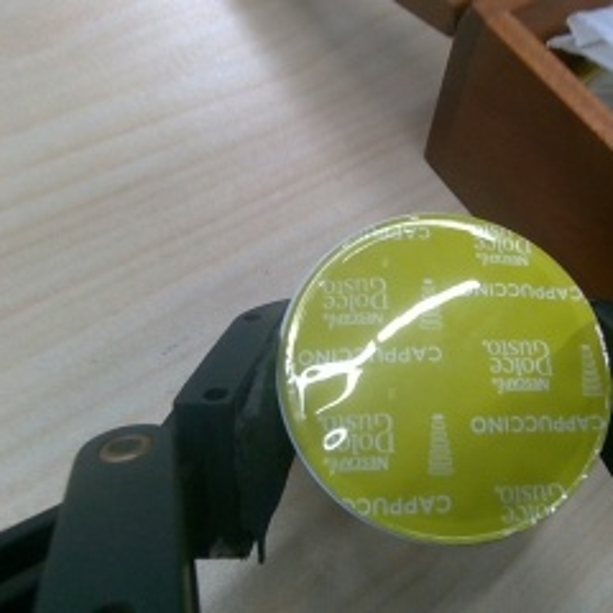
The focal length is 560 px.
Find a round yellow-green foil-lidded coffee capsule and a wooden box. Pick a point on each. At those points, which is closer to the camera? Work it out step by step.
Round yellow-green foil-lidded coffee capsule: at (445, 376), depth ≈ 7.7 cm
Wooden box: at (545, 164), depth ≈ 12.1 cm
Depths: 7.7 < 12.1
Closer: round yellow-green foil-lidded coffee capsule
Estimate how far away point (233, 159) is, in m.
0.153
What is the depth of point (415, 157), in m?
0.162
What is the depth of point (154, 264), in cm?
13.7
